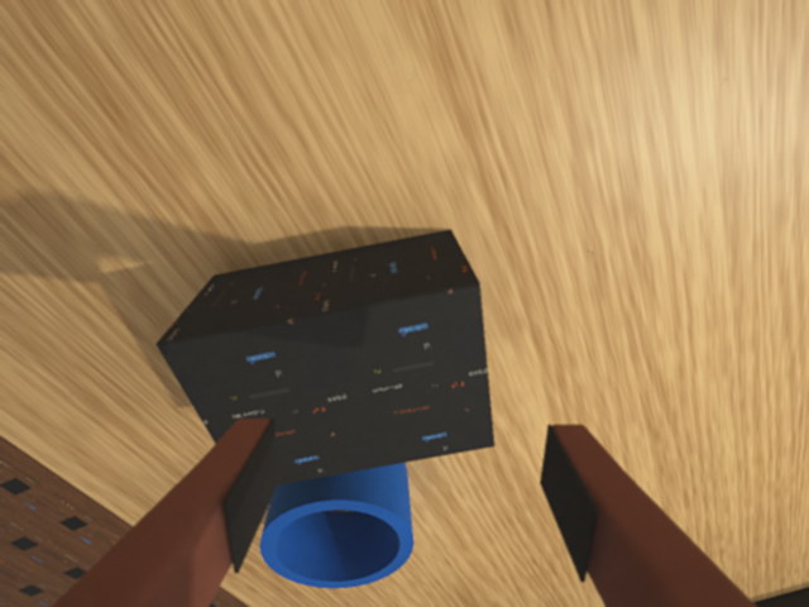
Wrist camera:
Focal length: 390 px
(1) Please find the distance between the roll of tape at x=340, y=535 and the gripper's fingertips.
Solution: approx. 23.2 cm
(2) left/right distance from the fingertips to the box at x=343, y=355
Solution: 2.6 cm to the left
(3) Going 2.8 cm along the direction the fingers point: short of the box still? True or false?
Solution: true
